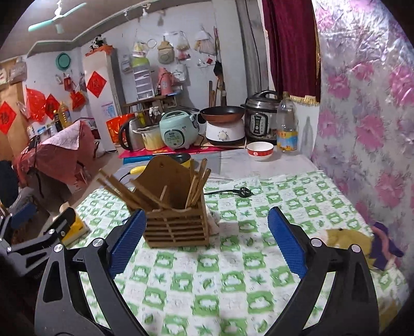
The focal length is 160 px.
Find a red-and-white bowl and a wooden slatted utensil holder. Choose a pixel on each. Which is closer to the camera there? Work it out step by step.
Red-and-white bowl: pixel (259, 150), depth ≈ 64.8 cm
Wooden slatted utensil holder: pixel (176, 225), depth ≈ 28.8 cm
Comparison: 28.8 < 64.8
Closer: wooden slatted utensil holder
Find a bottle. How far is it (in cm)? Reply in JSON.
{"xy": [286, 124], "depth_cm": 64.2}
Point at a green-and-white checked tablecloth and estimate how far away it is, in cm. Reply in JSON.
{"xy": [233, 271], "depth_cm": 24.6}
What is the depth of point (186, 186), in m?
0.31
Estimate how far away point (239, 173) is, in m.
0.60
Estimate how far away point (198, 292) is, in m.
0.21
